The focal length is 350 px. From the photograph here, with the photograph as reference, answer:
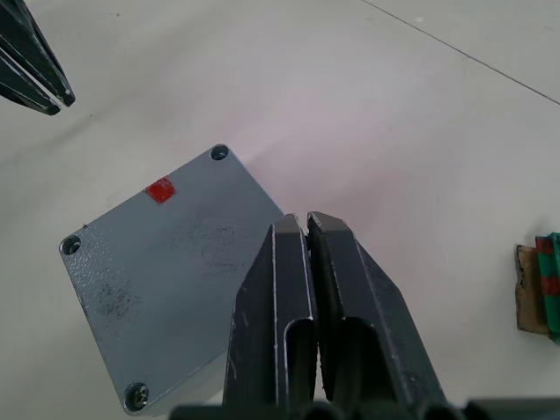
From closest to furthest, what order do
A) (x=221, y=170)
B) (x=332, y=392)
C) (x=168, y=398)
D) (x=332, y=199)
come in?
(x=332, y=392) < (x=168, y=398) < (x=221, y=170) < (x=332, y=199)

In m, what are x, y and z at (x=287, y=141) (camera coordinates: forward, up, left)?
(0.206, 0.041, -0.005)

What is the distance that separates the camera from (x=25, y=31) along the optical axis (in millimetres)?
121

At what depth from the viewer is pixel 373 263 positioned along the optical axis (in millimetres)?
75

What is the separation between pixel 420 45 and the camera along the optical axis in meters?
0.23

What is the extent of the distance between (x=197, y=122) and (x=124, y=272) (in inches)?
4.94

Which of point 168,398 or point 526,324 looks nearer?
point 168,398

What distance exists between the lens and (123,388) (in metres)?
0.10

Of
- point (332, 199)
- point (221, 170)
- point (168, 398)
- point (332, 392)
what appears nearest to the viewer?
point (332, 392)

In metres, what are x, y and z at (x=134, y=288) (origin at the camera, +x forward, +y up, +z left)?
(0.118, -0.027, 0.050)

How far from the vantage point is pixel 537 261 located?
155mm

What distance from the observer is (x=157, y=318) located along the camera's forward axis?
4.44 inches

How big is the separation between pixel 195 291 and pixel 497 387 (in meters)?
0.12

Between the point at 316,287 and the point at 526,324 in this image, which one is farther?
the point at 526,324

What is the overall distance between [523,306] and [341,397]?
12.5cm

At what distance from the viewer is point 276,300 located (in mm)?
64

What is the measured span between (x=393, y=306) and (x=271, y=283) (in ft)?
0.08

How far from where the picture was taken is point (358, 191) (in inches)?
7.18

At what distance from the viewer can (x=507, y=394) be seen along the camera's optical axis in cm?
13.2

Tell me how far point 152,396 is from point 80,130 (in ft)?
0.64

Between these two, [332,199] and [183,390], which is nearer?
[183,390]

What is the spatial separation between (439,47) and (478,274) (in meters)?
0.16

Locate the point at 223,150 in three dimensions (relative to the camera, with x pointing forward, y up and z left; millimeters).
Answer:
(148, 26, 24)
